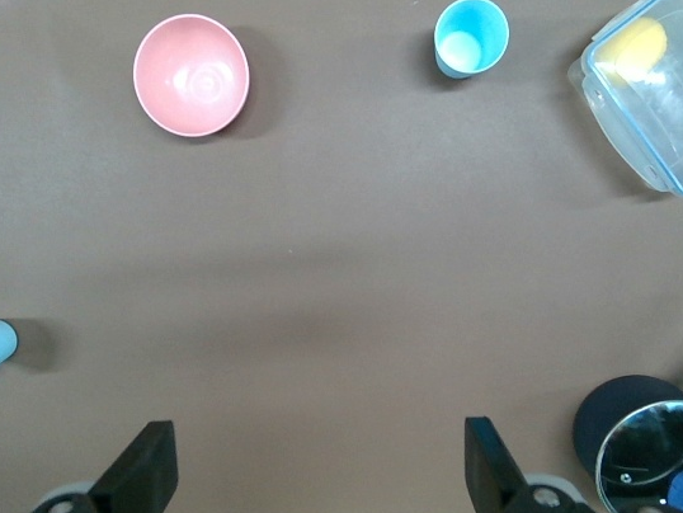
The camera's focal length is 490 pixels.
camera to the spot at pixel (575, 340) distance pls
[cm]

62.0 cm.

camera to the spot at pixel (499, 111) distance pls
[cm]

58.3 cm.

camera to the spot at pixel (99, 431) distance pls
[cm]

69.2 cm.

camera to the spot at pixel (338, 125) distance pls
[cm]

60.1 cm.

